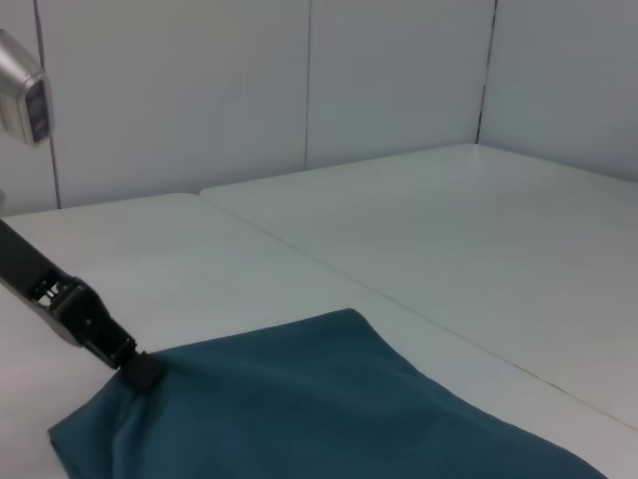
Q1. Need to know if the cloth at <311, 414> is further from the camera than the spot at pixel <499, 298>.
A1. no

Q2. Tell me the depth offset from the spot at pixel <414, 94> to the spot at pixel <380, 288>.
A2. -19.5 inches

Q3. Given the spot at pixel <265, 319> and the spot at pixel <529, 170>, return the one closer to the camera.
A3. the spot at pixel <265, 319>

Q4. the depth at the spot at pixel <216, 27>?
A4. 35.7 inches

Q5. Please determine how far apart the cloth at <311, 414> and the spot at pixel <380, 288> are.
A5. 8.7 inches

